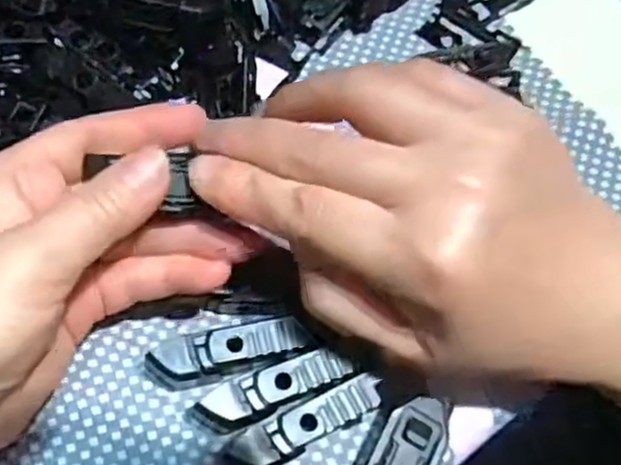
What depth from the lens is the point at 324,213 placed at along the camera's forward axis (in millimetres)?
195

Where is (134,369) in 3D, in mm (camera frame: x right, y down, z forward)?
(-63, 49, 247)

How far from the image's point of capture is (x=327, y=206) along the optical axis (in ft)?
0.642

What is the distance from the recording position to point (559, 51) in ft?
1.177

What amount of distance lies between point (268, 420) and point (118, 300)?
2.49 inches

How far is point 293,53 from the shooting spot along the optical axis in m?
0.310

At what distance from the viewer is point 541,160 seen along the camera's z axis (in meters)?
0.201

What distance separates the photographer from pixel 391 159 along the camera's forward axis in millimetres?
197

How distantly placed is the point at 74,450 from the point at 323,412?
0.085 meters

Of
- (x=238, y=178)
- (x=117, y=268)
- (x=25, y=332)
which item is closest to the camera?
(x=25, y=332)

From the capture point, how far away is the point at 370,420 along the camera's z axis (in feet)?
0.826

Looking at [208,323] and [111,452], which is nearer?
[111,452]

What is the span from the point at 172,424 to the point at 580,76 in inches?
9.93

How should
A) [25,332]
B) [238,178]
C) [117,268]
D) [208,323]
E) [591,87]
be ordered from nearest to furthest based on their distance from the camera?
[25,332], [238,178], [117,268], [208,323], [591,87]

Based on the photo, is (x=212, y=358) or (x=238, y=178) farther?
(x=212, y=358)

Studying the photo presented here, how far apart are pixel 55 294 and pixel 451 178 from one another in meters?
0.110

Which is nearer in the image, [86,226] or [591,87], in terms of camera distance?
[86,226]

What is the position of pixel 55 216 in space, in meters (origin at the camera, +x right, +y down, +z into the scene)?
(-0.071, -0.004, 0.187)

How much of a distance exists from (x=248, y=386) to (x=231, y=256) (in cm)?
4.3

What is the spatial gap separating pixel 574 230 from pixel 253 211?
0.088 m

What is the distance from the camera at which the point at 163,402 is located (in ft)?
0.796

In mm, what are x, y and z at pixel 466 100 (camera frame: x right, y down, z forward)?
(43, -37, 206)

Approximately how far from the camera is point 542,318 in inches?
8.00
